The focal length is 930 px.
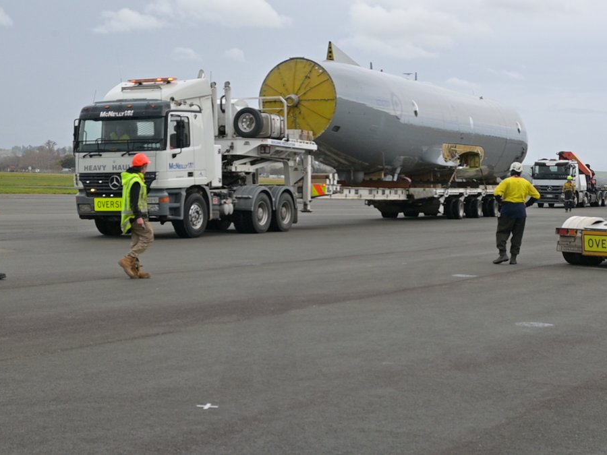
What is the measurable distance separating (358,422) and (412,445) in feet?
1.60

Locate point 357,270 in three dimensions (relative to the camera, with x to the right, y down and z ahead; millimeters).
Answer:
(804, 639, 13846)

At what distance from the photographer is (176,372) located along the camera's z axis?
6.62 metres

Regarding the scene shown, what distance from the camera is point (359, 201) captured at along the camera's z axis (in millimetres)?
61636

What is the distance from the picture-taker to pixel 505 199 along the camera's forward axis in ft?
49.8

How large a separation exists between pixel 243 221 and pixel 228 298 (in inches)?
480

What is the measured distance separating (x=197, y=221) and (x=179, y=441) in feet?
53.2

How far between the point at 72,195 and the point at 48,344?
45.8 m

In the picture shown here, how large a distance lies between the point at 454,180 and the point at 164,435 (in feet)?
92.1

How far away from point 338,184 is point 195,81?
22.2 ft

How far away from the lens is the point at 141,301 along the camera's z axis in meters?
10.2

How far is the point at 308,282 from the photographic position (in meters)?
12.2

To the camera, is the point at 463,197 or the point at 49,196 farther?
the point at 49,196

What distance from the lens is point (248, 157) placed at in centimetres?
2314

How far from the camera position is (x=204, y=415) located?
5.46 metres

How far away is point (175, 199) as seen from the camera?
66.2 ft

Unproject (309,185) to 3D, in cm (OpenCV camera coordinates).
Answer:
(17, -114, 2509)

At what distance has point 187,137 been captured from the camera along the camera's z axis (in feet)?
67.1

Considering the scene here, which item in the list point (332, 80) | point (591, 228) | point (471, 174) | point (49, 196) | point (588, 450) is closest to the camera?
point (588, 450)

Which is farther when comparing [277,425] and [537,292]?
[537,292]

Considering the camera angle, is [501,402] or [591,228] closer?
[501,402]

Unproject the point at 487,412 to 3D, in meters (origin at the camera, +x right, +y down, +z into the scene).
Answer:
(1.11, 1.11, 5.62)

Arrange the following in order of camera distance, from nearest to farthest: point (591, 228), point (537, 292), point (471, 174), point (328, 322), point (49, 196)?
point (328, 322), point (537, 292), point (591, 228), point (471, 174), point (49, 196)
